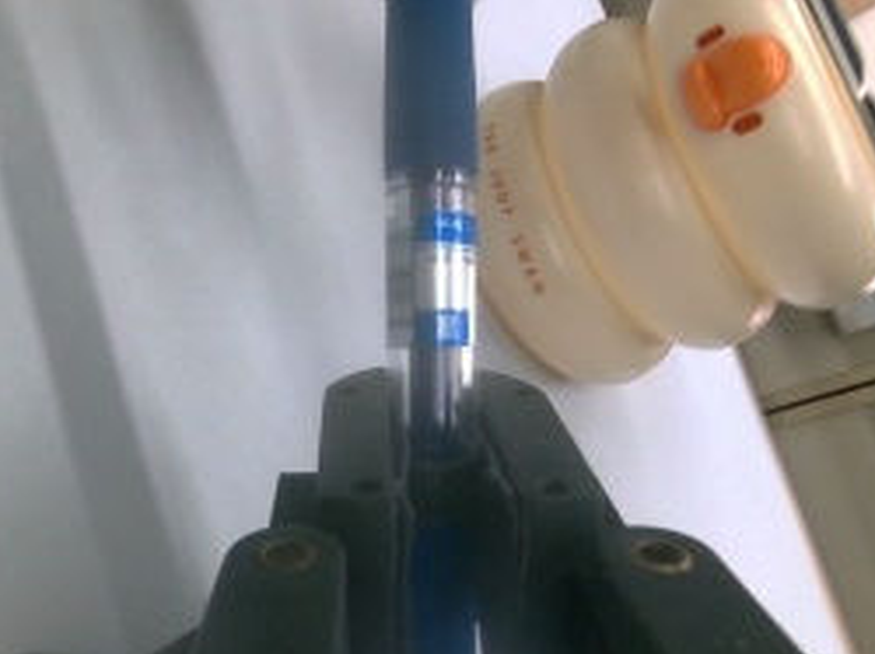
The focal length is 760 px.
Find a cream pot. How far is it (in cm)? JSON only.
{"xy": [673, 197], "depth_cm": 18.6}
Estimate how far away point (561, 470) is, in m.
0.078
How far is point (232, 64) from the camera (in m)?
0.177
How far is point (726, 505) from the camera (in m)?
0.323
